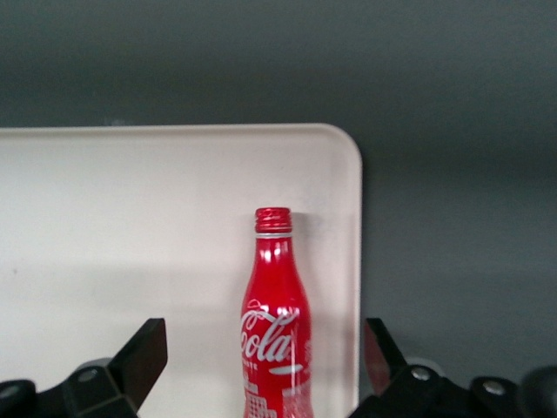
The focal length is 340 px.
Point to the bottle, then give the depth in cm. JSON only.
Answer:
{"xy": [274, 313], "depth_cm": 23.9}

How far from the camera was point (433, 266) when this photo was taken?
0.275 metres

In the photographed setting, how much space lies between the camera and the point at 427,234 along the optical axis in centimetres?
27.7

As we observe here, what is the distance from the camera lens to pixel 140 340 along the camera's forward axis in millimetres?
120

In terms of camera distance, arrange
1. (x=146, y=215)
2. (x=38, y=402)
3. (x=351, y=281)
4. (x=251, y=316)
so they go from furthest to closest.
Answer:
(x=146, y=215), (x=351, y=281), (x=251, y=316), (x=38, y=402)

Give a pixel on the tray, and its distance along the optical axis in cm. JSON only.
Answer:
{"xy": [131, 218], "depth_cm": 30.5}

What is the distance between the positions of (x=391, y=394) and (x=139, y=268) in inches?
10.51

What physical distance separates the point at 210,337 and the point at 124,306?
3.30 inches

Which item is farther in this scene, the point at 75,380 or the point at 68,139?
the point at 68,139

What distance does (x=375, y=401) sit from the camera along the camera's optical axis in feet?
0.255

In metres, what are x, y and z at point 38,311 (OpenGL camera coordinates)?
(-0.226, -0.094, -0.308)

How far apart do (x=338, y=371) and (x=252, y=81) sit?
0.852 ft

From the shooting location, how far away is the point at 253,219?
293mm

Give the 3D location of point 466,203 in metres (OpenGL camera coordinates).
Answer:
(0.152, 0.005, -0.276)

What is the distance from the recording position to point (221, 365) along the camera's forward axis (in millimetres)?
286

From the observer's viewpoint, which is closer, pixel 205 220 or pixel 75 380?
pixel 75 380

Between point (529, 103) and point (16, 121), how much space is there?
0.466 metres

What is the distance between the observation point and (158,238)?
0.987ft

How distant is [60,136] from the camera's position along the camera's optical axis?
31.8 centimetres
